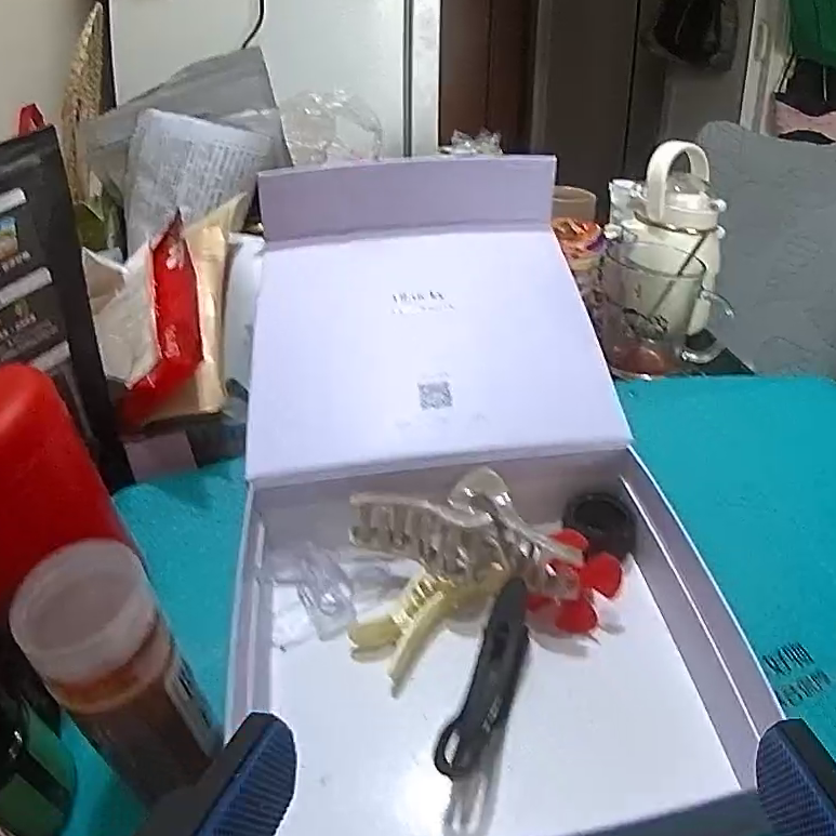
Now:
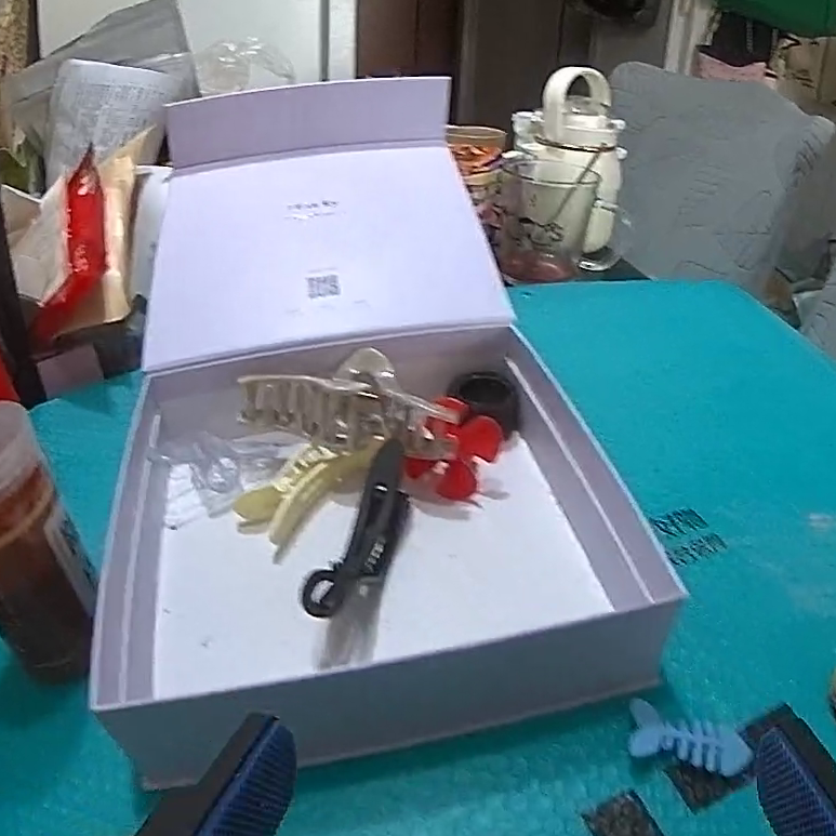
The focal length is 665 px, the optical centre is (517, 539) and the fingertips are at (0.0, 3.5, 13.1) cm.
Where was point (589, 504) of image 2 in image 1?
[710, 652]
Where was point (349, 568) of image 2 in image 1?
[476, 717]
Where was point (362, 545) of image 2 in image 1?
[486, 689]
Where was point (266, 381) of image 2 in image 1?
[381, 503]
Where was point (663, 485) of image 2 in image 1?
[772, 616]
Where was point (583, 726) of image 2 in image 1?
out of view
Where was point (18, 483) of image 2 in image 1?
[138, 642]
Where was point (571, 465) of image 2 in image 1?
[688, 601]
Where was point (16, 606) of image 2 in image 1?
[130, 747]
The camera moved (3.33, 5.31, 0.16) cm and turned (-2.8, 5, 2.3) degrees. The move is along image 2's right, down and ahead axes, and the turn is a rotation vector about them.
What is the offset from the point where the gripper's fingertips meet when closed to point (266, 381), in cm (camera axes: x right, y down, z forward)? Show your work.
In image 1: (381, 503)
Lens distortion: too large to triangulate
Depth by eye ≈ 33.0 cm
Right of the camera ≈ -13.4 cm
Down from the camera ≈ -8.4 cm
From the fingertips = (right, down, depth) - fingertips = (-13.4, -8.4, 33.0) - (0.0, 3.5, 13.1) = (-13.4, -11.9, 19.9) cm
Between the fingers? no
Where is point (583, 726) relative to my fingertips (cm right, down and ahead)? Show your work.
In image 1: out of view, so can't triangulate
Depth by eye ≈ 26.4 cm
Right of the camera ≈ 2.7 cm
Down from the camera ≈ 7.7 cm
From the fingertips = (right, down, depth) - fingertips = (2.7, 7.7, 26.4) - (0.0, 3.5, 13.1) = (2.7, 4.2, 13.3) cm
Between the fingers? no
